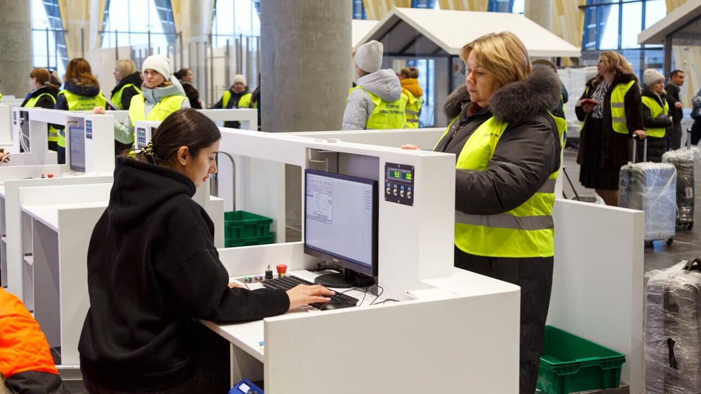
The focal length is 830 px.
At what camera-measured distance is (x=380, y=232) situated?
2.45 meters

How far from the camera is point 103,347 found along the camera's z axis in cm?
221

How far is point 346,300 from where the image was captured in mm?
2490

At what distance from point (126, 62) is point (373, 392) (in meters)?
6.37

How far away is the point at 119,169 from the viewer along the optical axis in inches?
90.1

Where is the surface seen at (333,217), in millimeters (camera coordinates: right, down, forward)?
(-55, 68, 2742)

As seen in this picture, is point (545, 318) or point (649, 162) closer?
point (545, 318)

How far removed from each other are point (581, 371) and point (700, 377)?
1.67ft

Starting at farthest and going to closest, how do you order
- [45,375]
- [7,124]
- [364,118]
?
[7,124]
[364,118]
[45,375]

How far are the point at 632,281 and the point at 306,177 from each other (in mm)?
1540

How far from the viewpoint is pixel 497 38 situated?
106 inches

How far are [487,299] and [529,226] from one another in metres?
0.62

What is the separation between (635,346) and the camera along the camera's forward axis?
353 centimetres

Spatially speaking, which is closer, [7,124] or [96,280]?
[96,280]

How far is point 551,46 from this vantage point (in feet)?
35.5

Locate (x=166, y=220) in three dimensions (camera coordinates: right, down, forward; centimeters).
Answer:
(-48, 6, 217)

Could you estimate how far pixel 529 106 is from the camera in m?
2.58

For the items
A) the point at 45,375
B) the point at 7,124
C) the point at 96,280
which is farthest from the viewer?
the point at 7,124

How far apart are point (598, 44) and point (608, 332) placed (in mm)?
18060

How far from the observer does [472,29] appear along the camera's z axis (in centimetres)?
1090

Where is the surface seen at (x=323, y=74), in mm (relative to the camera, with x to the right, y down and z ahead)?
(-225, -1023, 6887)

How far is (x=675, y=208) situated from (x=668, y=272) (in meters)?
3.22

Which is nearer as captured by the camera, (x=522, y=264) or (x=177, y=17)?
(x=522, y=264)
